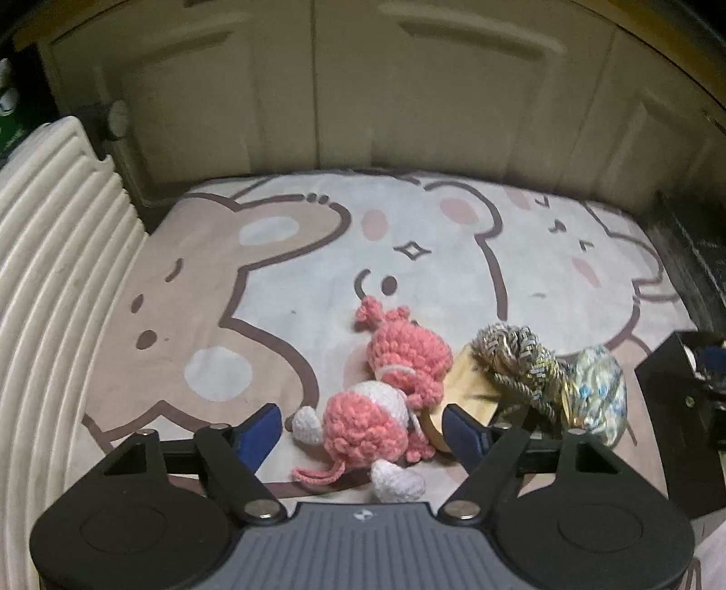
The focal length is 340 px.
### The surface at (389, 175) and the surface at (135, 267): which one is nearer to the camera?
the surface at (135, 267)

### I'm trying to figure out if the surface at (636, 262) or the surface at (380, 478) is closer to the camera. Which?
the surface at (380, 478)

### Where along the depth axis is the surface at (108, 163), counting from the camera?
255 mm

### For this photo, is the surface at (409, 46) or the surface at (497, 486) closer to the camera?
the surface at (497, 486)

